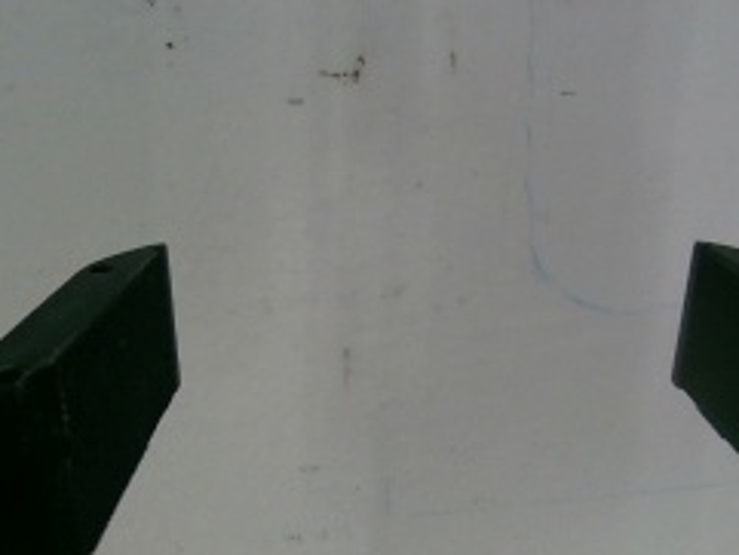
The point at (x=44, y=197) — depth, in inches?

8.1 inches

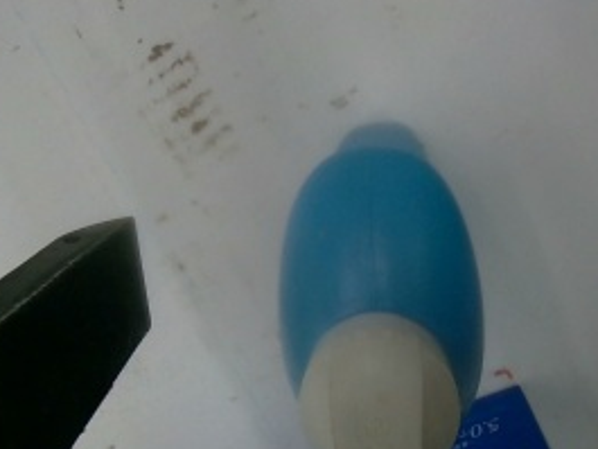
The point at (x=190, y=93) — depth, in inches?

11.0 inches

